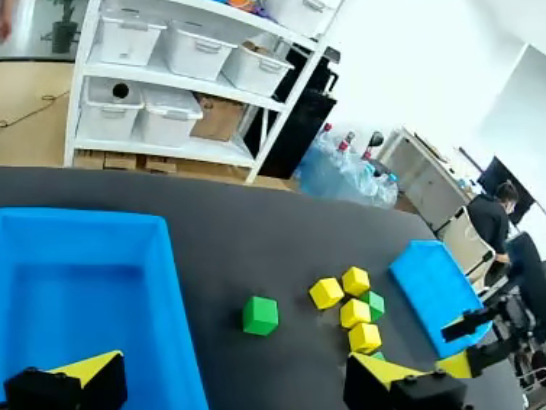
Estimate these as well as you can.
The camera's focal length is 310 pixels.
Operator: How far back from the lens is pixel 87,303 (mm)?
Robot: Approximately 241 millimeters
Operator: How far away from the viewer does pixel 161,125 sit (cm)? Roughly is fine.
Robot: Approximately 145 centimeters
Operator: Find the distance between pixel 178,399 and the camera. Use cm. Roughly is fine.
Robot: Approximately 20 centimeters
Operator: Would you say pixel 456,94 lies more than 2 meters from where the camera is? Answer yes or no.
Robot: Yes
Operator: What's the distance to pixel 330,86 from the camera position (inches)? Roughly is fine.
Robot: Approximately 75 inches
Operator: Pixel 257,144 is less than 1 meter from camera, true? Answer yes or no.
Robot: No
